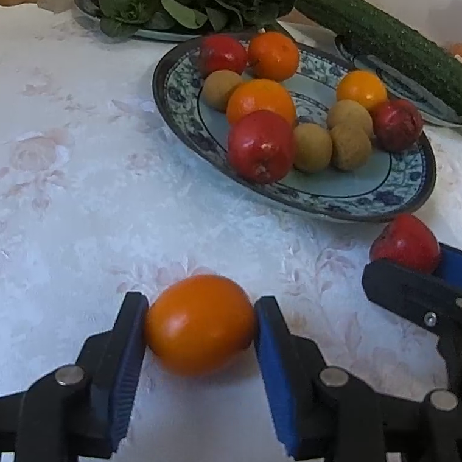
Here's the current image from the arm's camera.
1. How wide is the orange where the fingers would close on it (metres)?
approx. 0.033 meters
